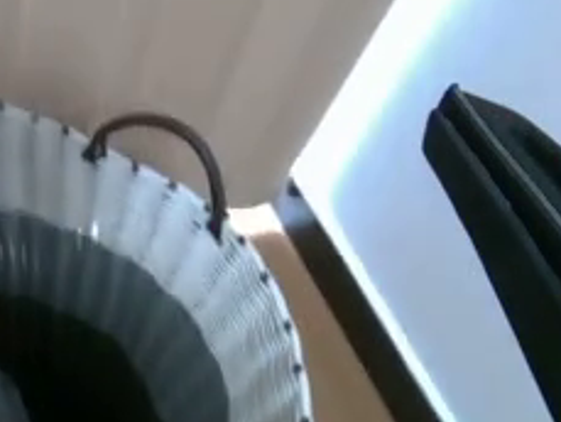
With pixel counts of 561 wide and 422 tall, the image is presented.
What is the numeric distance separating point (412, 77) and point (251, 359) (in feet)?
1.56

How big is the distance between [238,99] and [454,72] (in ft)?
0.85

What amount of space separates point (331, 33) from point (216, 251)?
15.87 inches

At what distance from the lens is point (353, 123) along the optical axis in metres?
1.12

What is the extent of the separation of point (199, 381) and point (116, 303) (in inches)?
5.46

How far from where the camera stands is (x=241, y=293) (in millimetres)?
711

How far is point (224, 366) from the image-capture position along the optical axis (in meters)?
0.74

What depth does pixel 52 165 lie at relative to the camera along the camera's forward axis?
787mm

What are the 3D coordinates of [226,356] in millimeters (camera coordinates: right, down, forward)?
(-51, 132, 740)

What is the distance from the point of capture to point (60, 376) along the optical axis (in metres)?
0.94

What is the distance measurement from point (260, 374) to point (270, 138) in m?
0.53

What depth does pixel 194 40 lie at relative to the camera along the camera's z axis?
90.4 cm

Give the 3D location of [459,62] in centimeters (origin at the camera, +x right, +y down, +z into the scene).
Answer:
(20.0, -17.3, 97.4)

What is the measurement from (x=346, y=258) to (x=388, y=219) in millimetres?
111

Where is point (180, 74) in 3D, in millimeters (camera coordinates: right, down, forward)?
(-120, -163, 945)

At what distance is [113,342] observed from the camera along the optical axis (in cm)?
89.6

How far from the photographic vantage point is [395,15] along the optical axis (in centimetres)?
101.9

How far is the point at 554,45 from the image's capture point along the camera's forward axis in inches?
34.72
